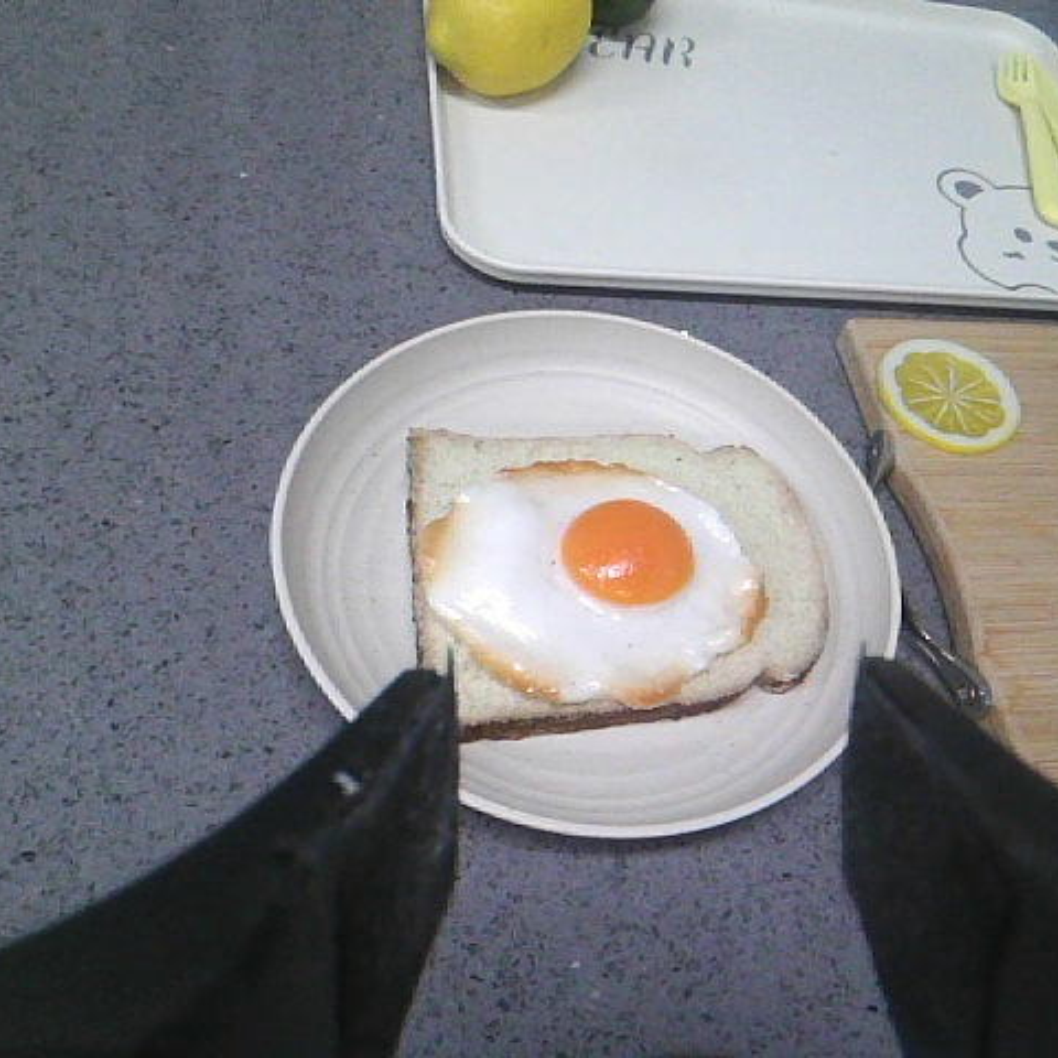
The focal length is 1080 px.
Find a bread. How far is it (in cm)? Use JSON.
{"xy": [730, 479], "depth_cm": 37.7}
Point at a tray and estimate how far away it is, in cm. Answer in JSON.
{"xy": [805, 148], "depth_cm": 55.1}
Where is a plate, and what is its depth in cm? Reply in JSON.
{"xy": [516, 373], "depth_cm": 39.9}
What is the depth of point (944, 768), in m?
0.091
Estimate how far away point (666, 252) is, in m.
0.475
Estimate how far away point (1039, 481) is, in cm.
41.5
